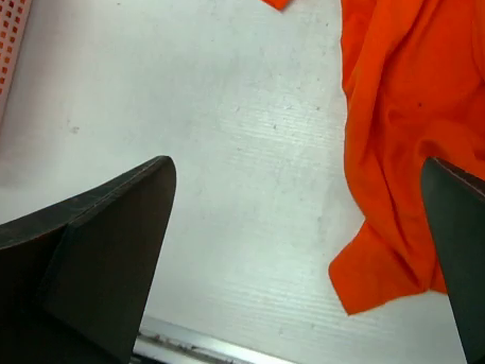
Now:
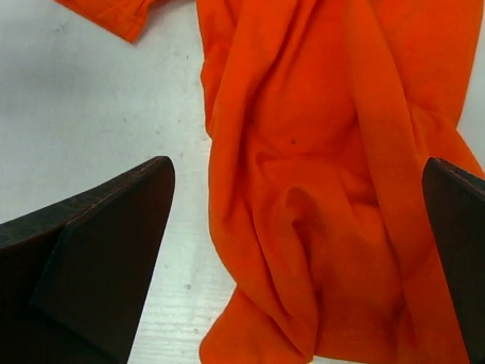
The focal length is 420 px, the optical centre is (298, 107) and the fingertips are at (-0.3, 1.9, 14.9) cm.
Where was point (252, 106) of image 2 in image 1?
[385, 70]
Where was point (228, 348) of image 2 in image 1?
[354, 270]
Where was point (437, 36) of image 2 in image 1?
out of view
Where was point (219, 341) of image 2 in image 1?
[346, 263]
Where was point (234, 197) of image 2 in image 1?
[367, 146]
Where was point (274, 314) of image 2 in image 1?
[398, 247]
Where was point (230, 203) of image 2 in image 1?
[364, 151]
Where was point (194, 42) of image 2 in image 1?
[334, 12]
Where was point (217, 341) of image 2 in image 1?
[344, 263]
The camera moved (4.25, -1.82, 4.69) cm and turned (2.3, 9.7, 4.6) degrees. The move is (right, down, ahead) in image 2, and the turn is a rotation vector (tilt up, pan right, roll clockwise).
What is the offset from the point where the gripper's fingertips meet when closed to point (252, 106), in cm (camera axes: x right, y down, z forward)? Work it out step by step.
In image 1: (385, 70)
Lens distortion: small
Corrected for the turn = (385, 70) rotated by (-2.3, -9.7, -4.6) degrees = (310, 84)
Disparity in x = 310 - 252 = 58 px
Pixels from centre = 310 - 298 = 12 px
Depth = (focal length * move right - pixels from centre * move ahead) / disparity = (420 * 4.25 - 12 * 4.69) / 58 = (1785 - 56.28) / 58 = 1728.72 / 58 = 29.8 cm
Right of the camera = (x - centre x) * depth / focal length = (252 - 298) * 29.8 / 420 = -3.3 cm
Down from the camera = (y - centre y) * depth / focal length = (106 - 107) * 29.8 / 420 = -0.1 cm
Offset = (right, down, depth) - fingertips = (-3.3, -0.1, 29.8) - (-0.3, 1.9, 14.9) = (-3.0, -2.0, 14.9) cm
If I closed now, would that point be between the fingertips? no
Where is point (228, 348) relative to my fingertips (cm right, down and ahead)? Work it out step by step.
In image 1: (354, 270)
Lens distortion: small
Corrected for the turn = (354, 270) rotated by (-2.3, -9.7, -4.6) degrees = (297, 286)
Disparity in x = 297 - 228 = 69 px
Pixels from centre = 297 - 298 = -1 px
Depth = (focal length * move right - pixels from centre * move ahead) / disparity = (420 * 4.25 - (-1) * 4.69) / 69 = (1785 - (-4.69)) / 69 = 1789.69 / 69 = 25.9 cm
Right of the camera ~ -4.3 cm
Down from the camera ~ 15.1 cm
Offset = (right, down, depth) - fingertips = (-4.3, 15.1, 25.9) - (-0.3, 1.9, 14.9) = (-4.0, 13.2, 11.0) cm
If I closed now, would that point be between the fingertips? no
